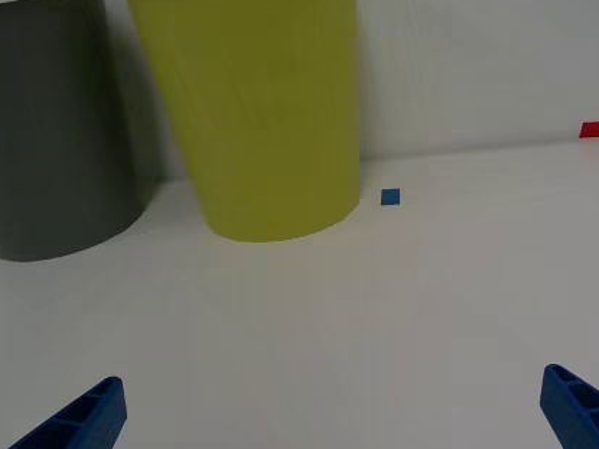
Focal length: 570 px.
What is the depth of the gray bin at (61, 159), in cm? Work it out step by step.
True span ≈ 22.8 cm
Opposite edges: (30, 0), (70, 253)
Span in pixels = √((70 − 30)² + (253 − 0)²) = 256 px
Depth = focal length × true span ÷ span in pixels = 570 × 22.8 ÷ 256 = 50.8 cm
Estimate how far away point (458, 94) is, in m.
0.628
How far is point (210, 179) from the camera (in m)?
0.501
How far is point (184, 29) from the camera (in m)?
0.419
